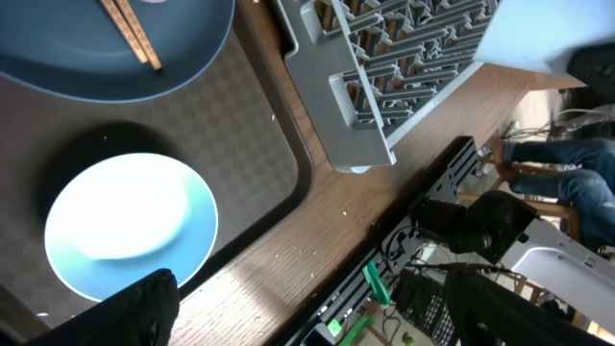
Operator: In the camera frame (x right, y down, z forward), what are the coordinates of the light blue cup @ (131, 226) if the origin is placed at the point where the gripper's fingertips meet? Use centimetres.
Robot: [-15.9, 1.3, 18.2]
